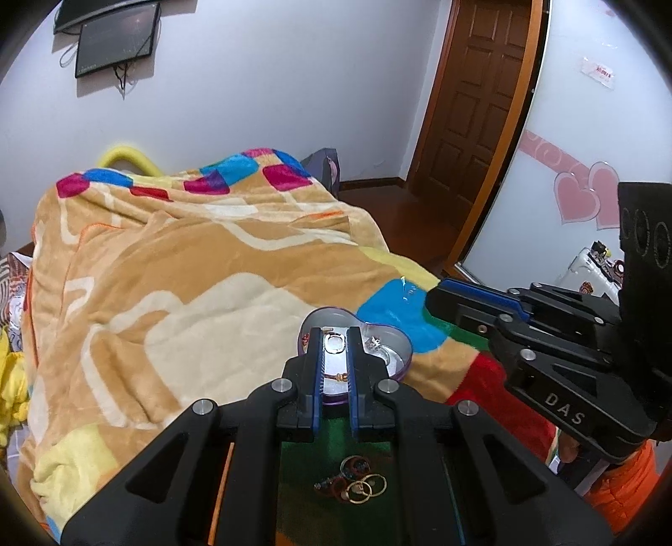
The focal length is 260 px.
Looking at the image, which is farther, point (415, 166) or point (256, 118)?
point (415, 166)

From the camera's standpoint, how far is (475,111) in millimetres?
1346

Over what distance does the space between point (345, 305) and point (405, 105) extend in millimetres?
1962

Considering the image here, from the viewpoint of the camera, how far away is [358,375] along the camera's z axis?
85mm

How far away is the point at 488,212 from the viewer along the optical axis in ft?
3.374

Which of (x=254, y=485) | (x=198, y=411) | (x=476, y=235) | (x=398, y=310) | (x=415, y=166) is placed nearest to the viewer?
(x=254, y=485)

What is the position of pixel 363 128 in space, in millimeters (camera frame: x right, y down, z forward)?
(192, -995, 1613)

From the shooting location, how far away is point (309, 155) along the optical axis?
1.523m

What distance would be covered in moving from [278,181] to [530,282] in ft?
3.607

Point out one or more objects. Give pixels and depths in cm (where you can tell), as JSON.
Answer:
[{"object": "thin bracelet", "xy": [336, 376]}, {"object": "heart-shaped tin", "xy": [394, 344], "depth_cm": 22.1}, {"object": "patterned blanket", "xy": [167, 294], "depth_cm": 23.5}]

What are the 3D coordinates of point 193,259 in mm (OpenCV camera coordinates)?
(-167, -13, 269)

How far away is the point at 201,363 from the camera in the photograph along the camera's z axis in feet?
0.663

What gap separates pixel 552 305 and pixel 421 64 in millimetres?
2141

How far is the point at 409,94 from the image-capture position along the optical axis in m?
1.588

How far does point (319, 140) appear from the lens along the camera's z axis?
1486 mm

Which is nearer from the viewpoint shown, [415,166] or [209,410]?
[209,410]

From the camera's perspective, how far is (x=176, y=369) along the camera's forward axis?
0.188m

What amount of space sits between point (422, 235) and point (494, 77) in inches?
50.26
